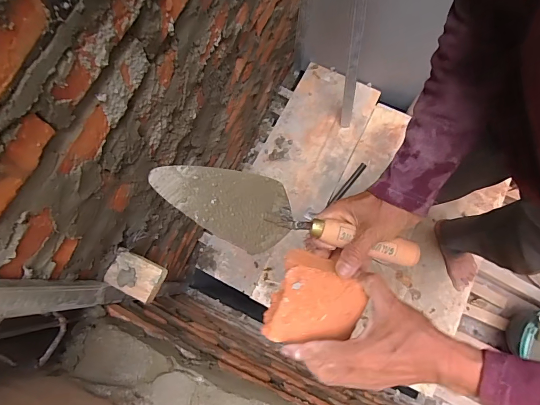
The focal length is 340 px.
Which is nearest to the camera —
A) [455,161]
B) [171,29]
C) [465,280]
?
[455,161]

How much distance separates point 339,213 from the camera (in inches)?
15.70

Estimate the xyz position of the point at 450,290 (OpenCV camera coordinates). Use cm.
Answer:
(59.3, 29.0, 113.4)

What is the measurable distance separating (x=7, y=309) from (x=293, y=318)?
0.954 feet

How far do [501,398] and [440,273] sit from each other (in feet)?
3.086

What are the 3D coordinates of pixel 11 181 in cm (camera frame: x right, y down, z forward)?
(-23.2, -1.8, 30.9)

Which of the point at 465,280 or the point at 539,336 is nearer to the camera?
the point at 539,336

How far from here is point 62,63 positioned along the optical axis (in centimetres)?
30.6

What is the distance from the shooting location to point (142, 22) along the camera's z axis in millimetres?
394

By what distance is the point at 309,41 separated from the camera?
1.248 m

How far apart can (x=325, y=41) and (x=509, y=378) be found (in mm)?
1228

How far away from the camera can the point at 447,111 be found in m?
0.357

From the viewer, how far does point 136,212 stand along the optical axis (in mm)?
582

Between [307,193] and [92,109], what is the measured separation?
0.903 m

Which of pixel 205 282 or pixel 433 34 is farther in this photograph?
pixel 205 282

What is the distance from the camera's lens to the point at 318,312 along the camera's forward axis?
1.277 feet

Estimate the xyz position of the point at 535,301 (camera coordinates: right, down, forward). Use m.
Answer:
(0.875, 0.326, 1.136)

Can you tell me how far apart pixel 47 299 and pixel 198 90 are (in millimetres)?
401

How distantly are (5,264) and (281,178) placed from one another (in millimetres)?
942

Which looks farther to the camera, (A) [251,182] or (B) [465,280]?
(B) [465,280]

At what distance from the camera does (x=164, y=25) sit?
17.12 inches

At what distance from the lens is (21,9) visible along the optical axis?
0.819 ft

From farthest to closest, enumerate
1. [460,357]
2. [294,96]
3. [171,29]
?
[294,96]
[171,29]
[460,357]
